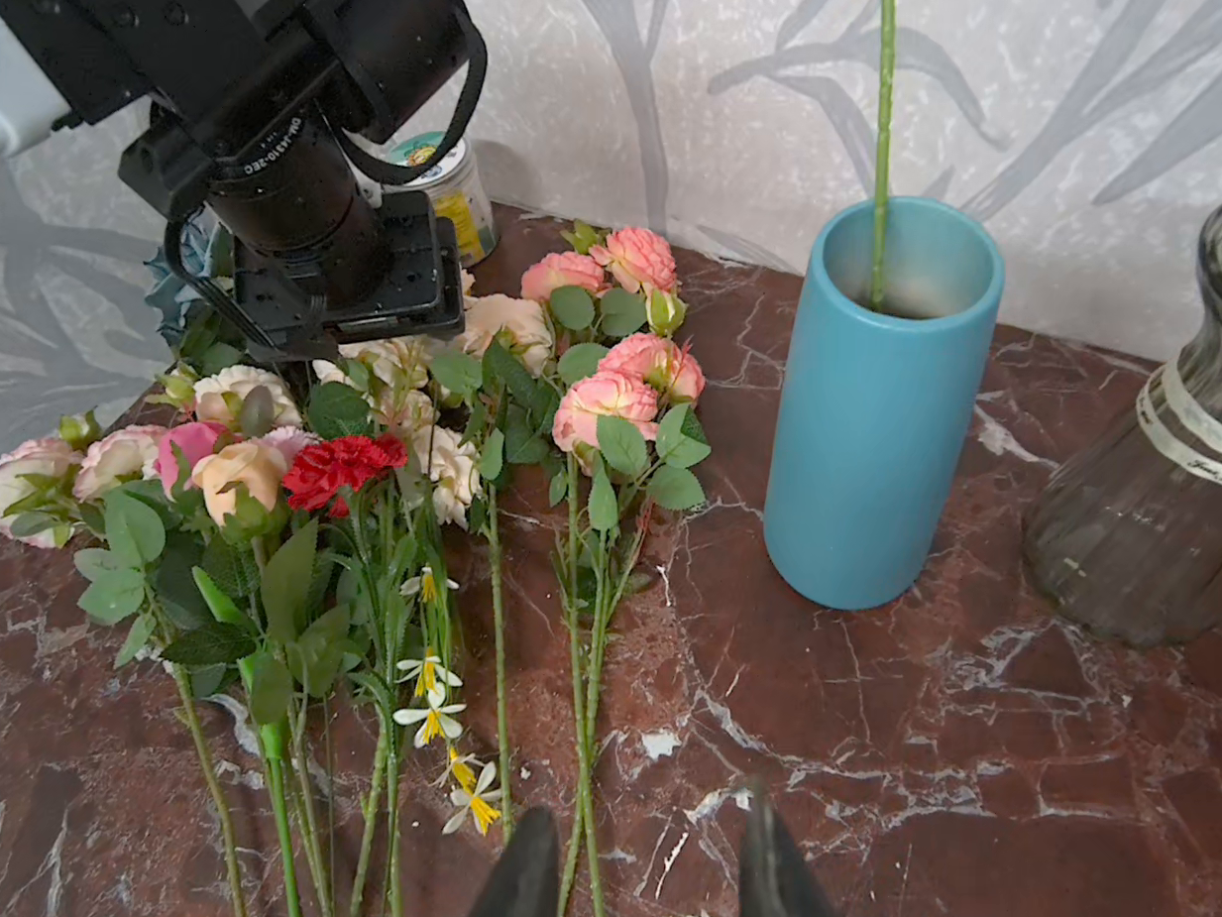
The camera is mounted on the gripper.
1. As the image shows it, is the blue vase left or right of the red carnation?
right
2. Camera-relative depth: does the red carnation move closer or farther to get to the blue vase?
closer
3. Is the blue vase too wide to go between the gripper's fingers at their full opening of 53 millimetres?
yes
